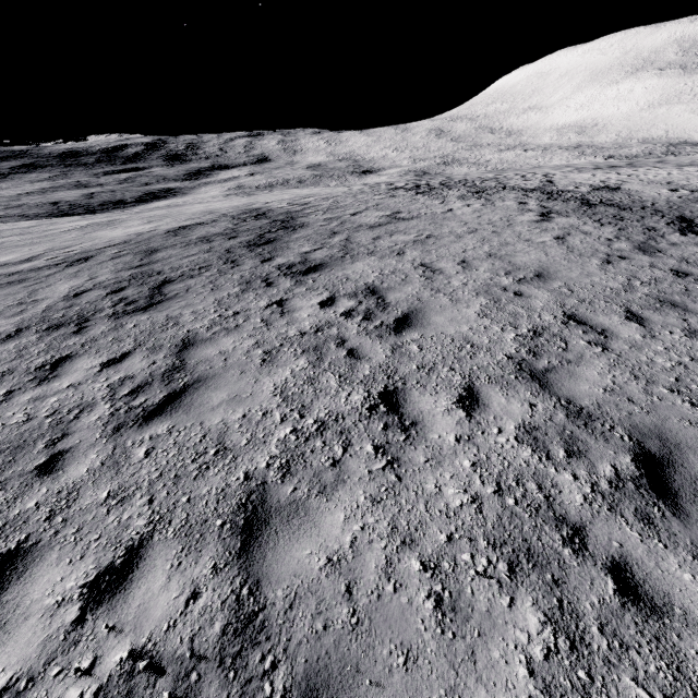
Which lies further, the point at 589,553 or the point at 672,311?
the point at 672,311

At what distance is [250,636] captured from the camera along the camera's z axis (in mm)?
2514

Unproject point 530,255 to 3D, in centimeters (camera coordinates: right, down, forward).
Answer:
(503, -258, 967)

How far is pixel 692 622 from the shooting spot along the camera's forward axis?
8.02ft

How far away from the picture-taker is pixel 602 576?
2719 mm

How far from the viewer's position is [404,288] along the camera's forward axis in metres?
8.09

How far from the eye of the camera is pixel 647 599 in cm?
257

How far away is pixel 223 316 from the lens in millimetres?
7355

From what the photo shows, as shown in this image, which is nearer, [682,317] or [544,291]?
[682,317]

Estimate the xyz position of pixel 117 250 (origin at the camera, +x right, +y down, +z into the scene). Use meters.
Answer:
(-8.80, -3.75, 13.25)

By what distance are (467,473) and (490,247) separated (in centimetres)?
886

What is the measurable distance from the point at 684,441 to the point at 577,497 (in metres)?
1.64

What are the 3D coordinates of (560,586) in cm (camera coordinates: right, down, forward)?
(162, 182, 268)

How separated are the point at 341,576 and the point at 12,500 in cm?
358

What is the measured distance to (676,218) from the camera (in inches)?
492

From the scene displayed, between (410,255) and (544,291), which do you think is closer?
(544,291)

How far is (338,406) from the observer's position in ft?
15.2

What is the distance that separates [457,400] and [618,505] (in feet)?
6.22

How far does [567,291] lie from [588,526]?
5763mm

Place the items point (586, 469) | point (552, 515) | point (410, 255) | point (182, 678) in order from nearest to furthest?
1. point (182, 678)
2. point (552, 515)
3. point (586, 469)
4. point (410, 255)

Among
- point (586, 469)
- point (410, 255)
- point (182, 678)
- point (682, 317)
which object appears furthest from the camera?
point (410, 255)

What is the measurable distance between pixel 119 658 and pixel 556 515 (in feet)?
11.9

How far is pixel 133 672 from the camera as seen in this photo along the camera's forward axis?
2377 millimetres
